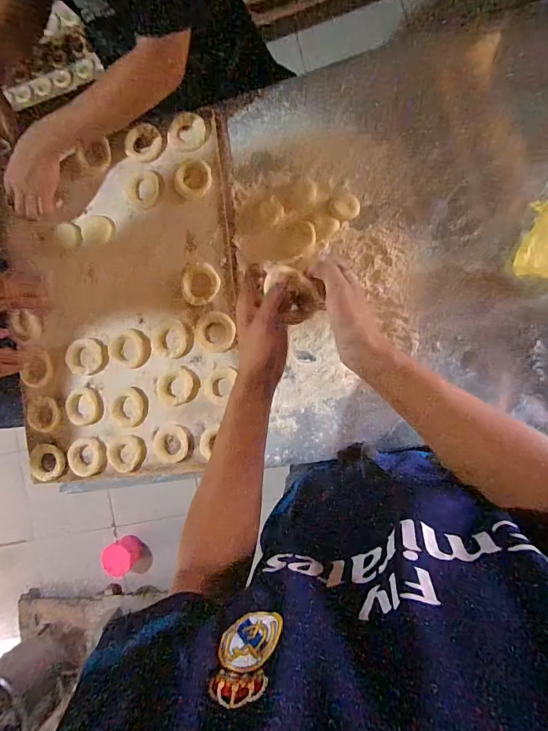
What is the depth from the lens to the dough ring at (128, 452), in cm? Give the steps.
Edge pixels: (106, 453), (145, 453)
True size across the line of sight ~ 6.9 cm
Size in the image = 145 - 106 = 39 px
Focal length ~ 400 px
Depth = focal length * true size / size in the image = 400 * 6.9 / 39 = 70.8 cm
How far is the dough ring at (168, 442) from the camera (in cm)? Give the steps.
Edge pixels: (171, 424), (171, 464)
True size across the line of sight ~ 6.8 cm
Size in the image = 464 - 424 = 40 px
Depth = focal length * true size / size in the image = 400 * 6.8 / 40 = 68.0 cm
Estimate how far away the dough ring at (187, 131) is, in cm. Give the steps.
Edge pixels: (168, 132), (207, 132)
True size across the line of sight ~ 6.6 cm
Size in the image = 207 - 168 = 39 px
Depth = focal length * true size / size in the image = 400 * 6.6 / 39 = 67.7 cm
